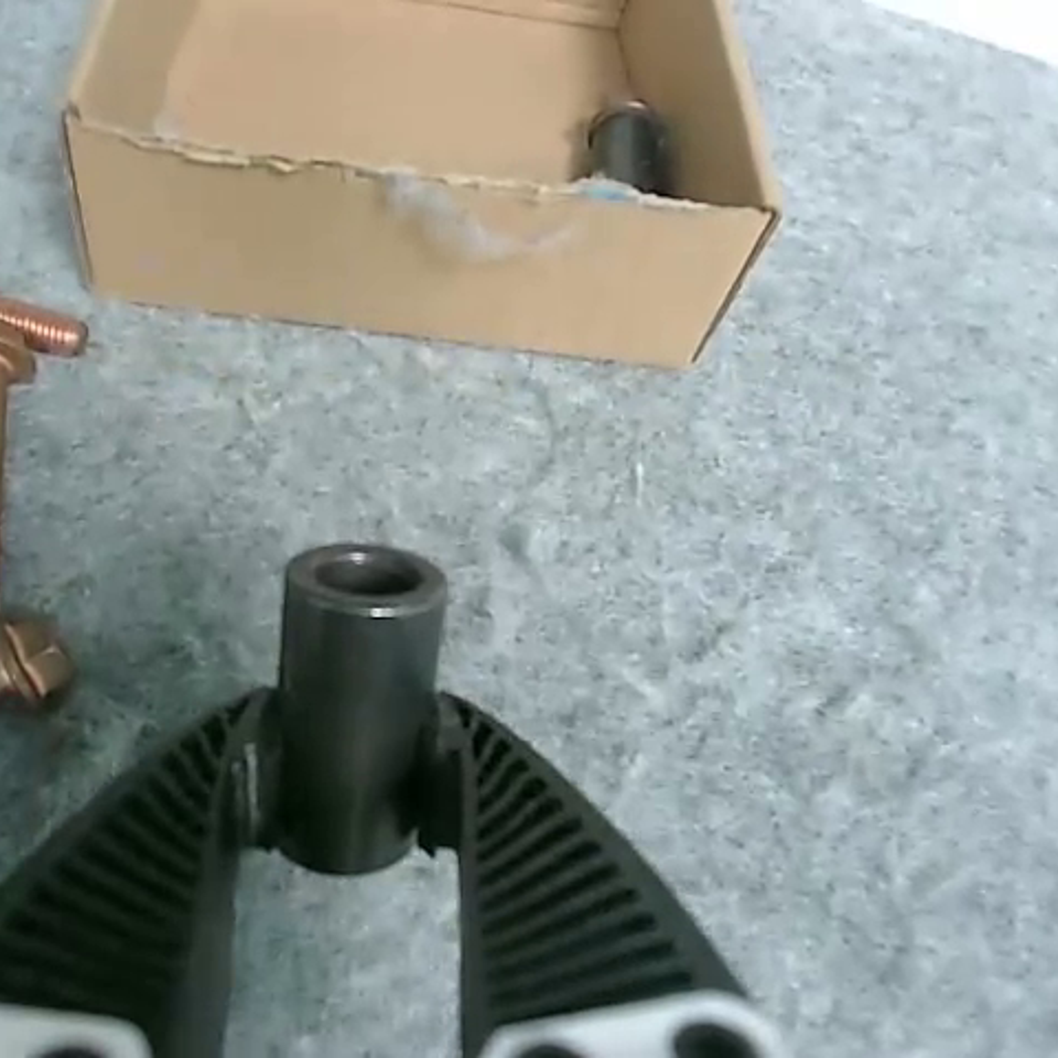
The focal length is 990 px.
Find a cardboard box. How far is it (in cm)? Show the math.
Location: (349, 164)
Edge pixels: (73, 182), (774, 182)
Size in the image = 774 - 73 = 701 px
True size: about 15.5 cm
Depth = focal length * true size / size in the image = 990 * 15.5 / 701 = 21.9 cm
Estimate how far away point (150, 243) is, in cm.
22.7
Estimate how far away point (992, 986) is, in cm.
18.3
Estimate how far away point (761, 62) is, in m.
0.342
